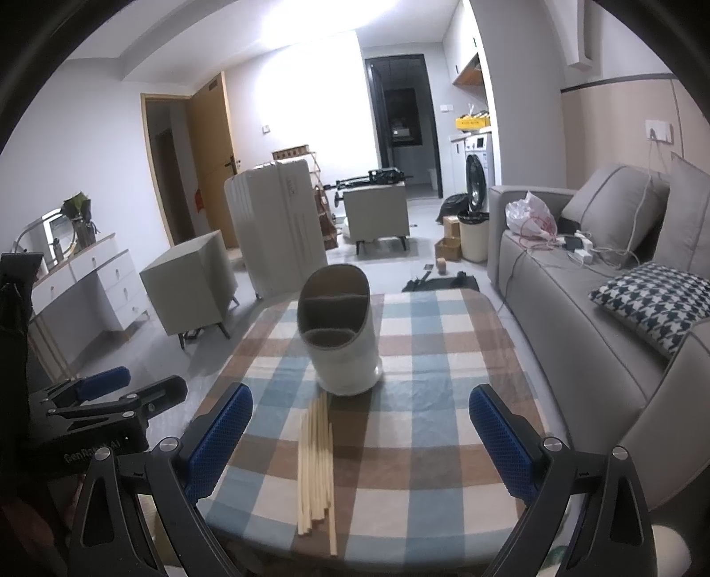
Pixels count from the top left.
Q: Estimate depth: the white utensil holder seen at (340, 337). Reply in plain English.
A: I'd say 38.4cm.
Q: How much distance separates the camera from the checked tablecloth seen at (426, 400)? Reply in plain English.
A: That's 39.1cm.
Q: In this picture, how far from the camera is the point at (211, 330)? Reply in plain English.
A: 134.9cm, roughly.
Q: what depth is the point at (329, 407) at
Reply in plain English.
A: Close to 40.6cm.
